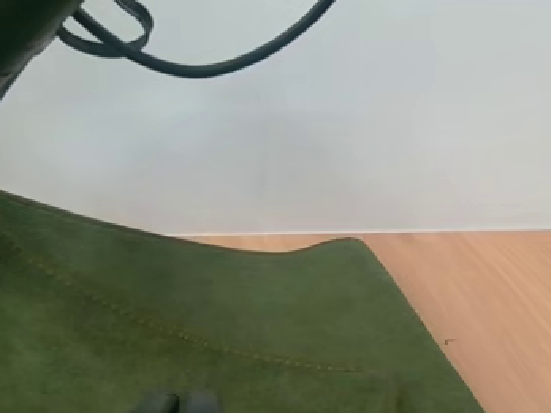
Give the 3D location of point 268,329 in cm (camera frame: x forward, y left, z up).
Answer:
(37.0, 0.5, -7.6)

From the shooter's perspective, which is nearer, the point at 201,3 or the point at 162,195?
the point at 201,3

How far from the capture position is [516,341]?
0.38 m

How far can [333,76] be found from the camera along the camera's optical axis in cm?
45.4

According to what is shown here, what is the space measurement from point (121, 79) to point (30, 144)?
0.273 ft

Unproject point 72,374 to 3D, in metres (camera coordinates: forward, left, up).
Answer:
(0.315, 0.108, -0.089)

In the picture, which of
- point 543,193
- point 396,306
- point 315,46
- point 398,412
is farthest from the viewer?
point 543,193

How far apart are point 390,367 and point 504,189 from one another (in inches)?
9.22

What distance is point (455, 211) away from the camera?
51.5 cm

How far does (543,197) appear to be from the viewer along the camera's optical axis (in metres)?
0.52

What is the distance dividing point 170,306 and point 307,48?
203 millimetres

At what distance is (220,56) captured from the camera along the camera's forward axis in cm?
43.8

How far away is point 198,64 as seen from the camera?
0.44 metres

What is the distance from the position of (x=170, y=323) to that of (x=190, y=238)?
0.13m

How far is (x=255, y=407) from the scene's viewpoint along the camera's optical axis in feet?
1.03

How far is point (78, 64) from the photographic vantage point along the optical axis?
42.7cm

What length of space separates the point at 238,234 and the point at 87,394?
215 millimetres

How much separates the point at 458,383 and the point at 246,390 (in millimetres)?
115

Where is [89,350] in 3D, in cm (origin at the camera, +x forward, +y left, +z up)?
(33.9, 10.6, -8.2)

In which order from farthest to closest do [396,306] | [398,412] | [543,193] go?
[543,193] → [396,306] → [398,412]

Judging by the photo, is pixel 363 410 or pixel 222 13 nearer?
pixel 363 410

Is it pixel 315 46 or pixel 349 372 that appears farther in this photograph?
pixel 315 46

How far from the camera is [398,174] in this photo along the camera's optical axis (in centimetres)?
49.5
